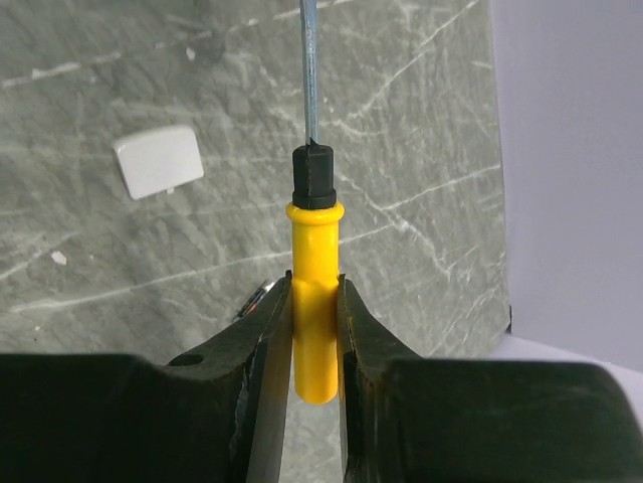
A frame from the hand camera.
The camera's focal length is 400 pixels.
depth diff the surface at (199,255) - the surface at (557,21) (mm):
-237
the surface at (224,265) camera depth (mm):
284
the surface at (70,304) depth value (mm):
216
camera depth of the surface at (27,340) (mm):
203
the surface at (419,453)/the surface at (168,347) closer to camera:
surface at (419,453)
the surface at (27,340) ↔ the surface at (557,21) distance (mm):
637
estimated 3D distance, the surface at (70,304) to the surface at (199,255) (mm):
79
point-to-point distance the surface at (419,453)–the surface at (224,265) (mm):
267
